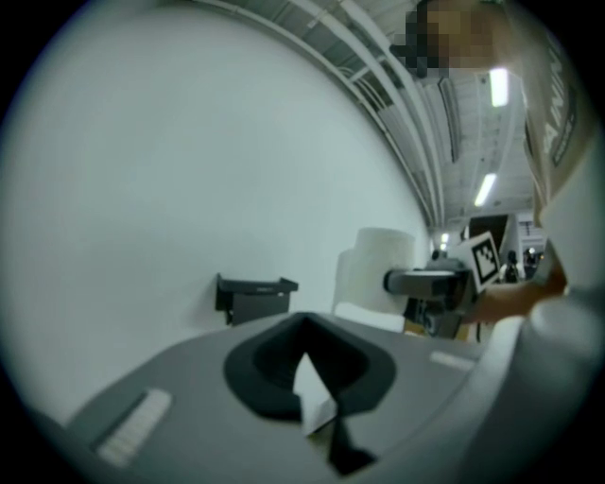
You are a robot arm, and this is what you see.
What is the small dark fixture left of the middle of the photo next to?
It is next to the large pale wall.
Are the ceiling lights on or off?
The ceiling lights are on.
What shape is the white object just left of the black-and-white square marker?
It is roughly cylindrical, like a roll.
Range to the holder at (x=253, y=293)?
About 27.3cm
